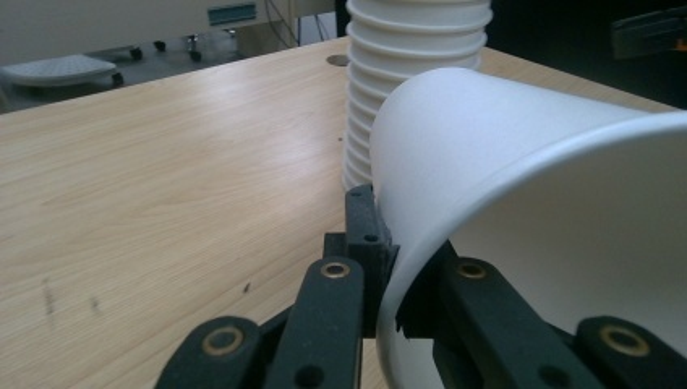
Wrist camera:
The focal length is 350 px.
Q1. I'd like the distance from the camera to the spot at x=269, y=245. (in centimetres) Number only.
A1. 25.1

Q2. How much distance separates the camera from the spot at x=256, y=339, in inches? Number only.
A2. 2.3

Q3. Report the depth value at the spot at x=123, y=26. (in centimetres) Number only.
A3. 124.2

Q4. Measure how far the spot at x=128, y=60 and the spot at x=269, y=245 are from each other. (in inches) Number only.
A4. 83.2

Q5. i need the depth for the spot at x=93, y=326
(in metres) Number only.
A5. 0.200

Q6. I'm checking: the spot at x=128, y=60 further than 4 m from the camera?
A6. no

